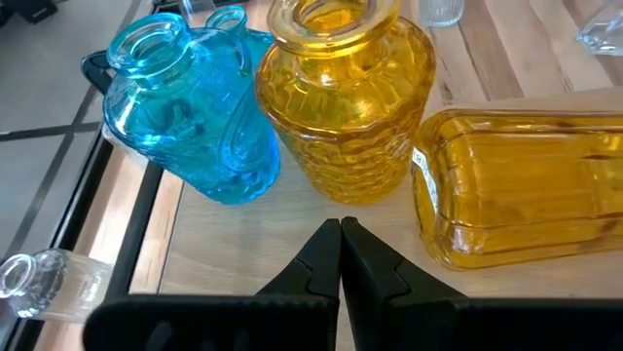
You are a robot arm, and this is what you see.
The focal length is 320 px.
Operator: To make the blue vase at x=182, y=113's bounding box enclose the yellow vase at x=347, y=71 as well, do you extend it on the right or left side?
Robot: right
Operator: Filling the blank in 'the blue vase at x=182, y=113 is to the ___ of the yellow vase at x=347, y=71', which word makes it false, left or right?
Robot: right
